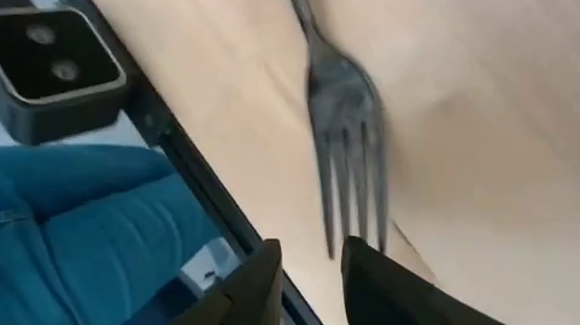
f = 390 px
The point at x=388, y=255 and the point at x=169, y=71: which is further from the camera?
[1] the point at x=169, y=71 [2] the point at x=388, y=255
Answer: 1
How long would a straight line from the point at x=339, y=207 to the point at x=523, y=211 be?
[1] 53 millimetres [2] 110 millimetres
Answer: 1
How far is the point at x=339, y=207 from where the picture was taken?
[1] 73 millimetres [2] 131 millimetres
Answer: 2
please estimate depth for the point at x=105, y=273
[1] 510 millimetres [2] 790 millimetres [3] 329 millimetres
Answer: 1
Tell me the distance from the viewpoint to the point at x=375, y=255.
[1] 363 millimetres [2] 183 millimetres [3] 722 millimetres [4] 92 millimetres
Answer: 4
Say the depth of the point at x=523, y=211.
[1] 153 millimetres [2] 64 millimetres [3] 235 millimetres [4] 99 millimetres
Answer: 4
